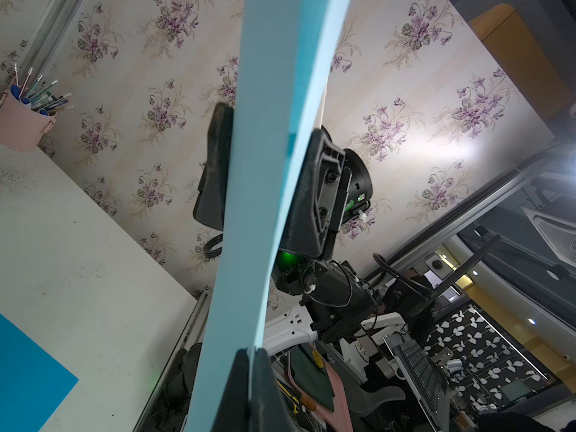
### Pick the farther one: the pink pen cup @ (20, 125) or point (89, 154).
Point (89, 154).

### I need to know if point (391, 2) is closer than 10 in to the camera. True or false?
False.

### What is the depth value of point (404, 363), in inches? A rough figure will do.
~24 in.

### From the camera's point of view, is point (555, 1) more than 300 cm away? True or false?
False.

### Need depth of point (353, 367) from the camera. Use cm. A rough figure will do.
~132 cm.

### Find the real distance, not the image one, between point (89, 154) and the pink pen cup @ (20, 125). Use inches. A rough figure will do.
~7 in.

